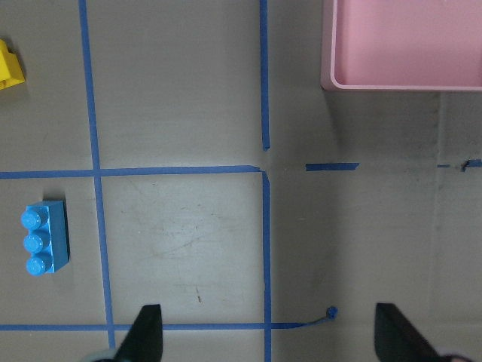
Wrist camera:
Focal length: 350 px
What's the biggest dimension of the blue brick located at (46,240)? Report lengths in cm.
About 10.2 cm
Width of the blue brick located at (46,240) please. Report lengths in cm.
About 5.9 cm
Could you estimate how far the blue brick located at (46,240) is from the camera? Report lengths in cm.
About 47.8 cm
